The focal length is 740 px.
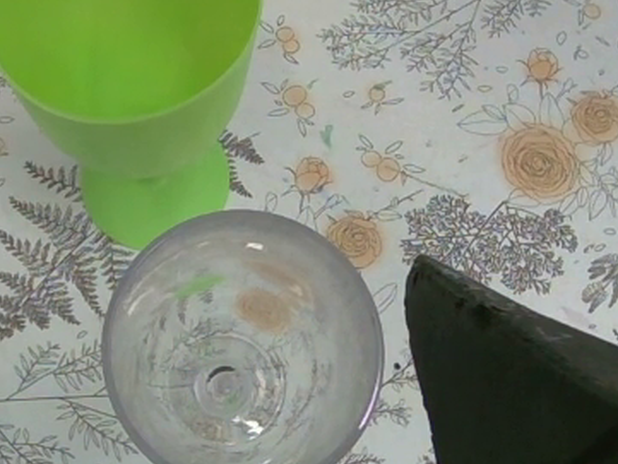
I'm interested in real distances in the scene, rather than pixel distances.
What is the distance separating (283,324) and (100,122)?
3.66 inches

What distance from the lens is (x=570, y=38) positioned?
41.6 centimetres

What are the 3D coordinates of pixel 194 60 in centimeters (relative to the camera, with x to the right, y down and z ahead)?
(-4.4, -6.6, 27.6)

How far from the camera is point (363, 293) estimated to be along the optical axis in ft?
0.481

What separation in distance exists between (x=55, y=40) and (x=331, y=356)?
0.171 metres

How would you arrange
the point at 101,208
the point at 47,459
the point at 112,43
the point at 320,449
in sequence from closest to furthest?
the point at 320,449
the point at 112,43
the point at 47,459
the point at 101,208

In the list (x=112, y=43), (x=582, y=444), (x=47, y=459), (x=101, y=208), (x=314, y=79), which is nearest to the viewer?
(x=582, y=444)

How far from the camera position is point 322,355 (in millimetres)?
142

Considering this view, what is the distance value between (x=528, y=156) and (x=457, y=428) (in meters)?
0.290

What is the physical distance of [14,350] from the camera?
0.332 metres

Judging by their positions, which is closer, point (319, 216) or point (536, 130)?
point (319, 216)

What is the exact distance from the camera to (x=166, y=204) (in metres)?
0.357

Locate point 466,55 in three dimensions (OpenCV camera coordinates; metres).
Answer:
(0.082, -0.095, 0.405)

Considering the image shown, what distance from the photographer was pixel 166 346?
13.9 centimetres

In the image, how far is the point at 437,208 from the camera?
14.95 inches

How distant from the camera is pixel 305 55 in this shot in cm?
39.3

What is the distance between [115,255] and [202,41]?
0.132 metres

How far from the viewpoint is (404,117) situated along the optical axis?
39.1 cm

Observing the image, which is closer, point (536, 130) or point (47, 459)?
point (47, 459)

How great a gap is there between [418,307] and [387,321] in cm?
21.9

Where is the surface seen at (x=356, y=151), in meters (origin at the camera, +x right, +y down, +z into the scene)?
(0.023, -0.041, 0.382)

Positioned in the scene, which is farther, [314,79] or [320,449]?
[314,79]
